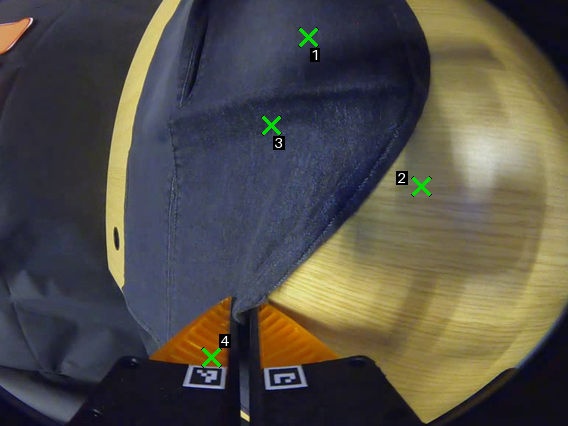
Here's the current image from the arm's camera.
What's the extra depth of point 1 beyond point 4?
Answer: 1.7in behind.
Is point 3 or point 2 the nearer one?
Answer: Point 2.
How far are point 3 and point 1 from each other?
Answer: They're about 3.2in apart.
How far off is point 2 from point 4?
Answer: It comes to 4.9in.
